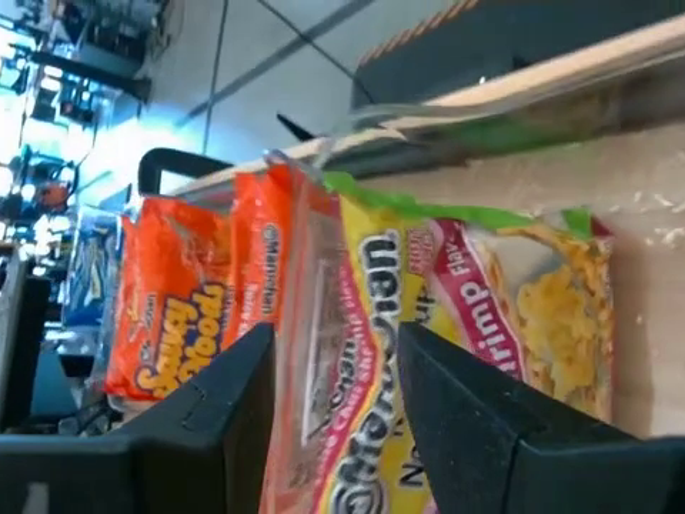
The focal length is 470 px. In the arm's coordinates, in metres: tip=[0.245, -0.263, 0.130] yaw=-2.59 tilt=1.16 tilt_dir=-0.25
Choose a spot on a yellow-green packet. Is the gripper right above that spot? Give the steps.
Yellow-green packet: pixel (471, 329)
Spot straight below the gripper: (622, 375)
Gap right in the image ≈ -0.008 m
Gap up in the image ≈ 0.010 m
Image right, in the arm's axes = (cos(yaw), sin(yaw)) = (cos(-2.59), sin(-2.59)) = (-0.852, -0.524)
Image up, in the arm's axes = (-sin(yaw), cos(yaw)) = (0.524, -0.852)
Move = gap right * image right + gap up * image up = -0.008 * (-0.852, -0.524) + 0.010 * (0.524, -0.852) = (0.012, -0.004) m
Goal = tip + move = (0.245, -0.263) + (0.012, -0.004) = (0.257, -0.267) m
Length of the move = sqrt(0.012^2 + (-0.004)^2) = 0.013 m
Lined up (within 0.02 m)? 0.013 < 0.02, so yes
